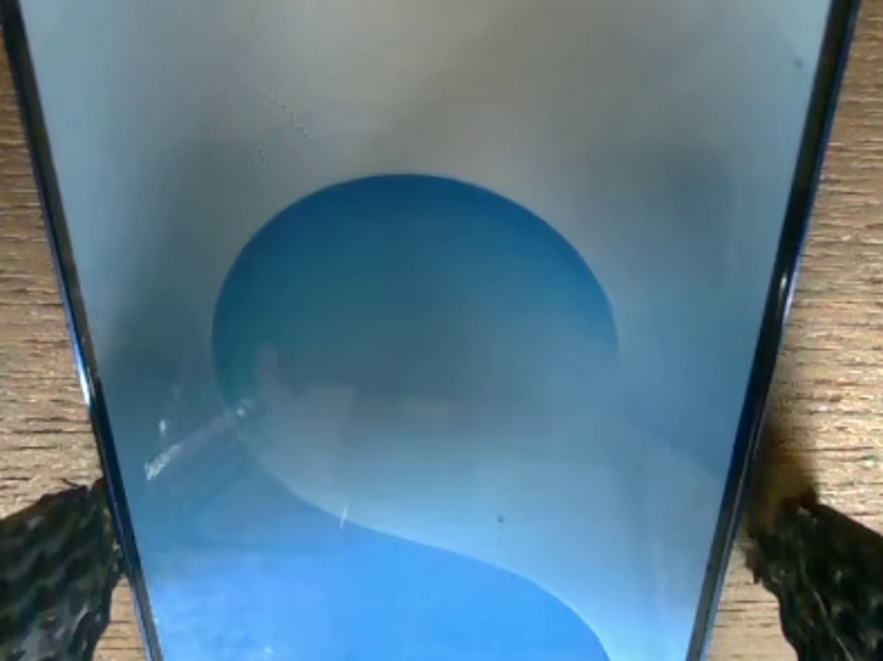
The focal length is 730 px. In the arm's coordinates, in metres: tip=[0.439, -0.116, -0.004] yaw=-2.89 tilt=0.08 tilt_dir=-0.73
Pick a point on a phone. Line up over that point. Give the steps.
Phone: at (428, 103)
Going straight down, the gripper lands at: (450, 537)
Gap right in the picture: about -0.002 m
Gap up in the picture: about 0.056 m
Picture right, in the arm's axes = (cos(yaw), sin(yaw)) = (cos(-2.89), sin(-2.89)) = (-0.969, -0.249)
Picture up, in the arm's axes = (-sin(yaw), cos(yaw)) = (0.249, -0.969)
Move = gap right * picture right + gap up * picture up = -0.002 * (-0.969, -0.249) + 0.056 * (0.249, -0.969) = (0.016, -0.054) m
Goal = tip + move = (0.439, -0.116) + (0.016, -0.054) = (0.455, -0.170) m
Length of the move = sqrt(0.016^2 + (-0.054)^2) = 0.056 m
Lined up before the move (within 0.02 m)? 0.056 >= 0.02, so no
